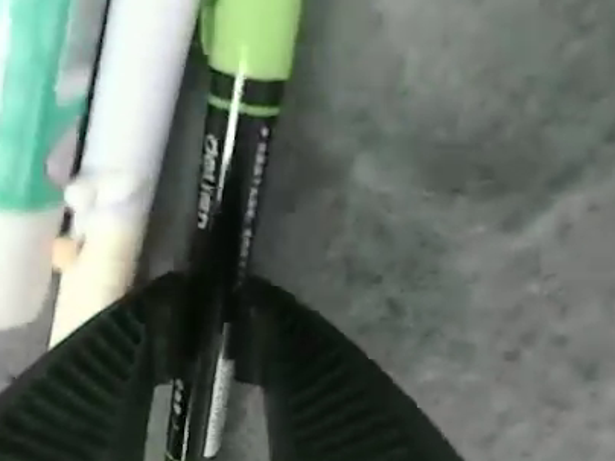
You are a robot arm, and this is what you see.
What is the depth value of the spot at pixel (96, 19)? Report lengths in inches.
3.9 in

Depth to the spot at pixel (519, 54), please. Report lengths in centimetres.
11.7 cm

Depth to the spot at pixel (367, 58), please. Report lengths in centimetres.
11.5 cm

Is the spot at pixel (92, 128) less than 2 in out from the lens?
No

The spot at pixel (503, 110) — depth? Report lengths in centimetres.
12.0 cm

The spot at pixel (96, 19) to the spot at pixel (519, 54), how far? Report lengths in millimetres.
69 mm

